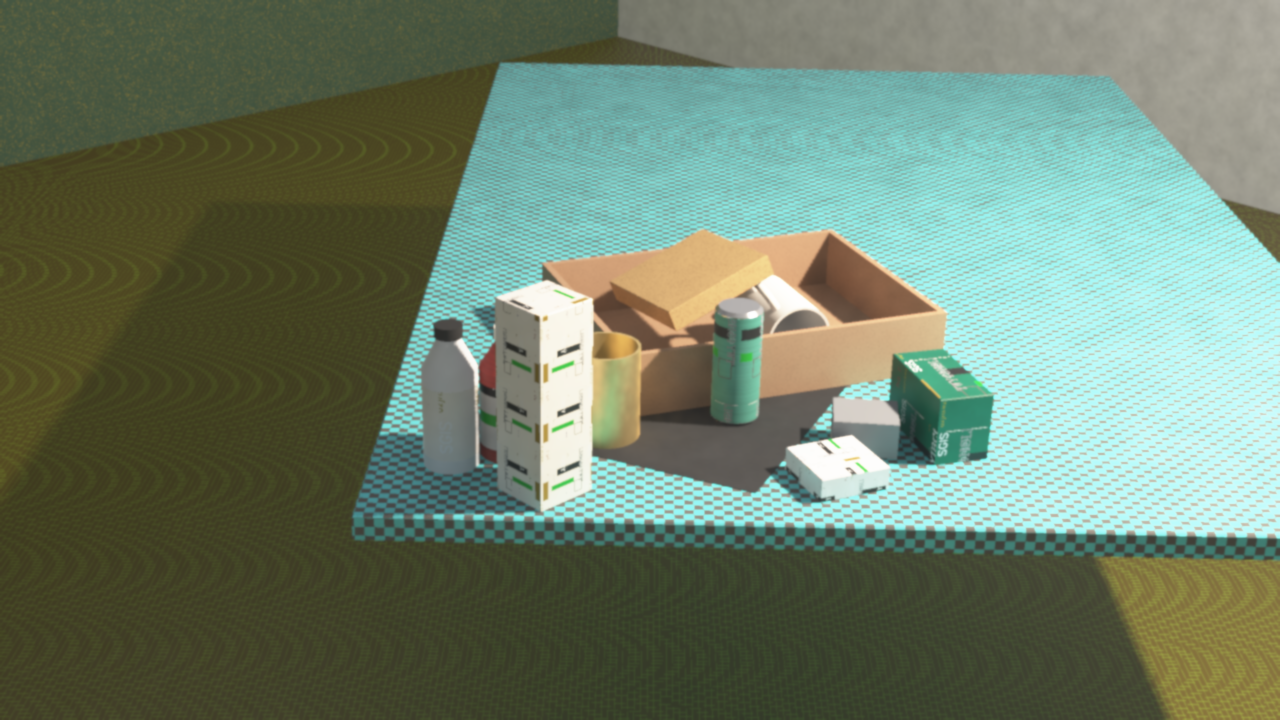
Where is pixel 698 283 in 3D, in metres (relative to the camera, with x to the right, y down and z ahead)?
(0.067, -0.088, 2.021)

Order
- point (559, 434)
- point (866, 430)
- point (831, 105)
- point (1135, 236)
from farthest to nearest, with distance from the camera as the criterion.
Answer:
point (831, 105), point (1135, 236), point (866, 430), point (559, 434)

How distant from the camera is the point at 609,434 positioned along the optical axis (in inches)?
73.53

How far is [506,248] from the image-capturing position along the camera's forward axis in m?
2.429

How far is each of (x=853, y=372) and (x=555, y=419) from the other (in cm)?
45.7

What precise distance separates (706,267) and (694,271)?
0.58 inches

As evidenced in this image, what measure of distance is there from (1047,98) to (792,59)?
8.654ft

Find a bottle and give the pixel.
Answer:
(450, 402)

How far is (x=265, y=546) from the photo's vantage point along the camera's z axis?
2.983m

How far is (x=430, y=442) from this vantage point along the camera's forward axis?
180.9cm

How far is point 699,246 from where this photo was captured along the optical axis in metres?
2.110

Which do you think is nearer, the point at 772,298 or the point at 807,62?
the point at 772,298

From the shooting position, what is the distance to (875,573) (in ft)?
9.652

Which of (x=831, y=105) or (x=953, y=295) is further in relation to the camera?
(x=831, y=105)

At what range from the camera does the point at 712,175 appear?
274.4cm

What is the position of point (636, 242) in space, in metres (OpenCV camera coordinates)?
(-0.005, -0.165, 2.461)

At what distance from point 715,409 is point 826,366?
162mm

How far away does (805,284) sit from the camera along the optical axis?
231.1 centimetres
